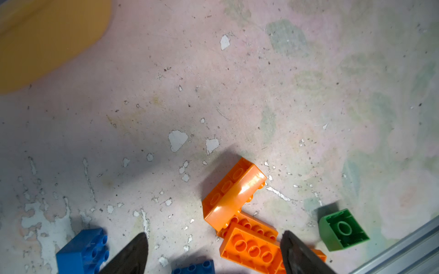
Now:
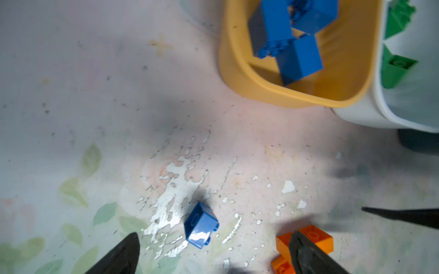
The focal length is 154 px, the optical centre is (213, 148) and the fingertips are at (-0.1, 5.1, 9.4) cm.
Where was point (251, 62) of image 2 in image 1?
out of view
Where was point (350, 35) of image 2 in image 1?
out of view
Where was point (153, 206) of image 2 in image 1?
[44, 264]
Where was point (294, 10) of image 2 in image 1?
out of view
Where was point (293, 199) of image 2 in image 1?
[194, 148]
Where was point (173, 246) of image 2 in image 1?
out of view
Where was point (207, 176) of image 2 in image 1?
[70, 201]
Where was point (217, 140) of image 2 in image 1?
[46, 159]
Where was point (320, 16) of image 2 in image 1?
out of view
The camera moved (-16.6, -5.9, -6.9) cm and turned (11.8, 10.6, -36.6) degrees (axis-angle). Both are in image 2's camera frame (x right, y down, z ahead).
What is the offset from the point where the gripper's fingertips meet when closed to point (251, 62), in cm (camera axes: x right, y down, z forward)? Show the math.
Same point in image 1: out of view, so can't triangulate
Estimated depth ≈ 19.3 cm
Right of the camera ≈ 4.8 cm
Down from the camera ≈ -10.1 cm
Offset = (right, down, depth) - fingertips = (4.8, -10.1, 19.3) - (-0.1, 5.1, 9.4) = (4.9, -15.2, 9.9) cm
Between the fingers? no
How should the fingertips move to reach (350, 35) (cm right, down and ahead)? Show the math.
Same point in image 1: out of view, so can't triangulate
Estimated depth ≈ 18.1 cm
Right of the camera ≈ 16.0 cm
Down from the camera ≈ -12.4 cm
Offset = (right, down, depth) - fingertips = (16.0, -12.4, 18.1) - (-0.1, 5.1, 9.4) = (16.1, -17.5, 8.7) cm
Between the fingers? no
